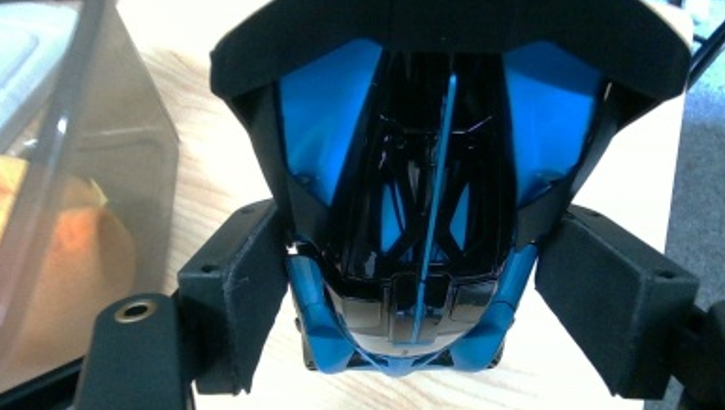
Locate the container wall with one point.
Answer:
(115, 125)

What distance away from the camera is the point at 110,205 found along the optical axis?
20.8cm

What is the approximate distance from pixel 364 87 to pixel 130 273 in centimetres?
20.8

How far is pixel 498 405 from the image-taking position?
0.217 meters

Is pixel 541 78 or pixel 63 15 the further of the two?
pixel 63 15

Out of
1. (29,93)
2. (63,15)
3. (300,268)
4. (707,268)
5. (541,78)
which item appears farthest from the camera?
(707,268)

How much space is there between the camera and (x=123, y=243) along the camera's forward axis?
21.8 centimetres

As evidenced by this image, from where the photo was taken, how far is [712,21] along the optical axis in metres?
1.131

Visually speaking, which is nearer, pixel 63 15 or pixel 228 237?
pixel 228 237

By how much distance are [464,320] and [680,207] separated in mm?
1106

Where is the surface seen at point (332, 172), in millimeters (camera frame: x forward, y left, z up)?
(76, 6, 6)

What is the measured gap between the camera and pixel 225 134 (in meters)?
0.314

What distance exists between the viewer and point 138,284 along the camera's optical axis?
232mm

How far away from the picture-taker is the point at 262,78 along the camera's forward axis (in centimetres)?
6.5

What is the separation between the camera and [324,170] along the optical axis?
0.250 ft

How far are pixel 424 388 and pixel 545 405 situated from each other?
0.214ft

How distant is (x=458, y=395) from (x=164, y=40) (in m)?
0.372

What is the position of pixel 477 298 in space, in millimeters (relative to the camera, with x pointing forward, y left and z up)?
(86, -25, -20)
